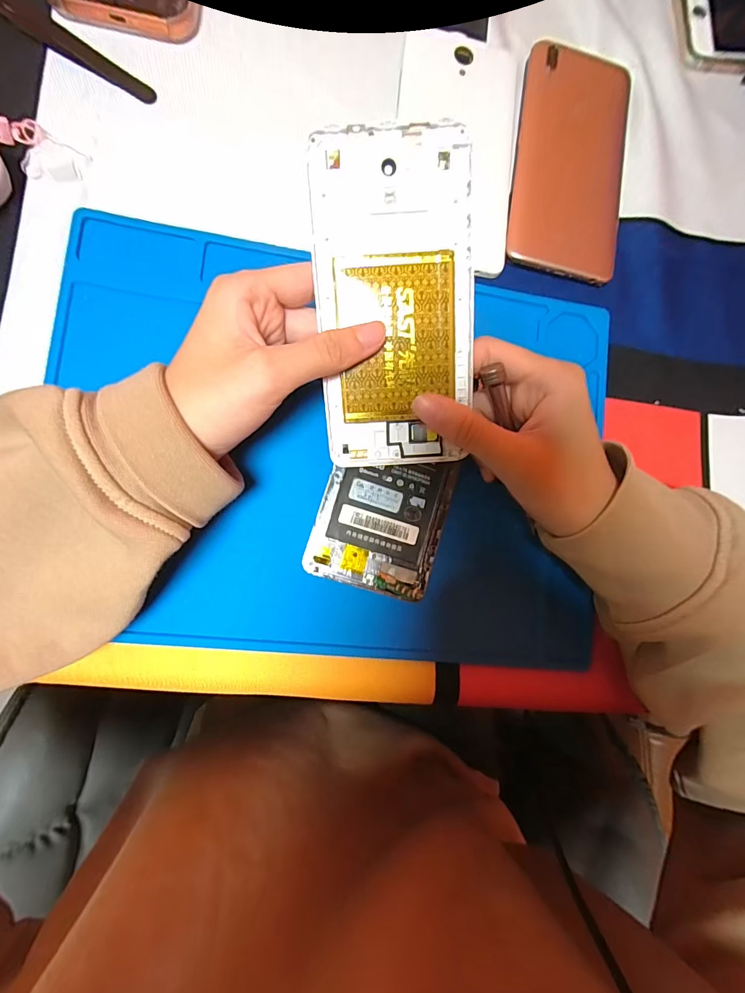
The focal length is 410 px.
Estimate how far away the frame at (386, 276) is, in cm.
19.1
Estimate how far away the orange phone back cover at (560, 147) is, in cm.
26.7
